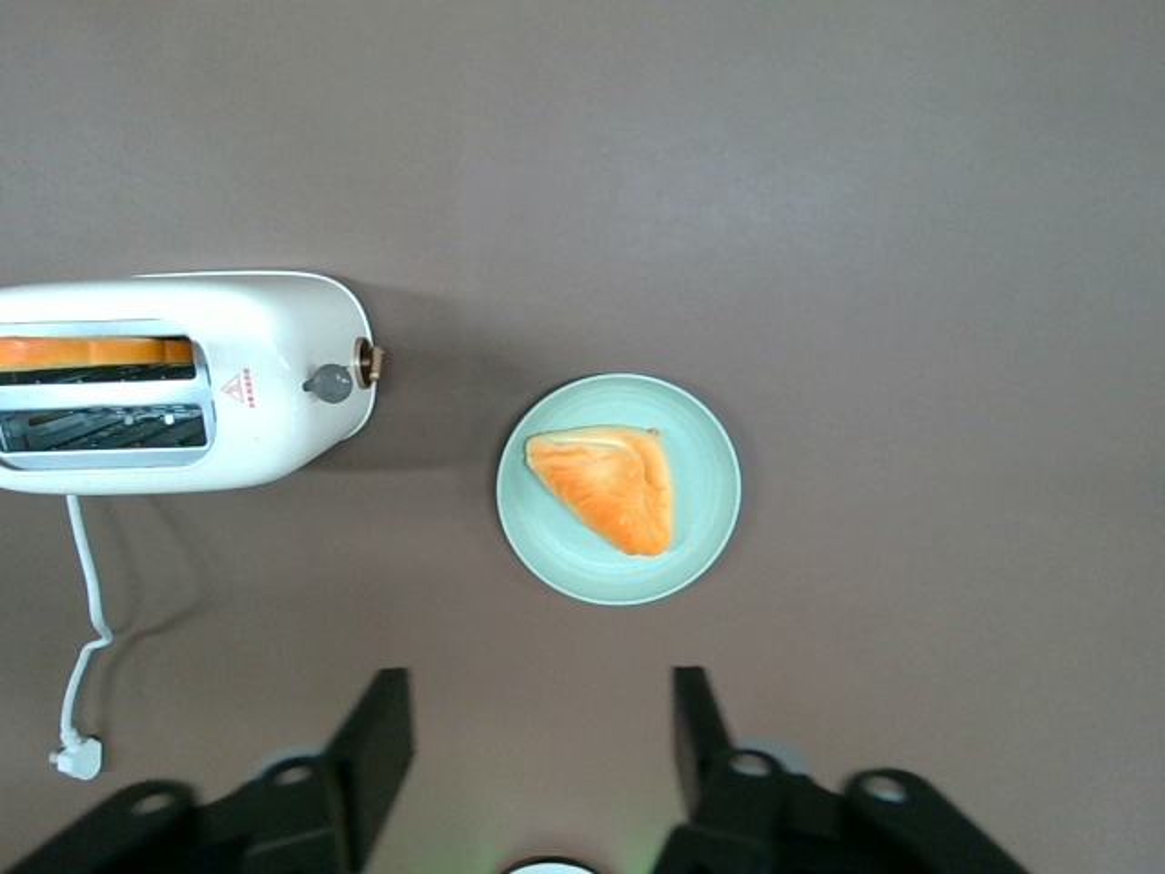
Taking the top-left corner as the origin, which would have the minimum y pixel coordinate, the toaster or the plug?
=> the toaster
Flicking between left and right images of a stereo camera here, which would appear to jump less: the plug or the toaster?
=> the plug
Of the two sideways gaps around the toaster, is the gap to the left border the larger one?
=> no
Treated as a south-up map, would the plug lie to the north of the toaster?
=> yes
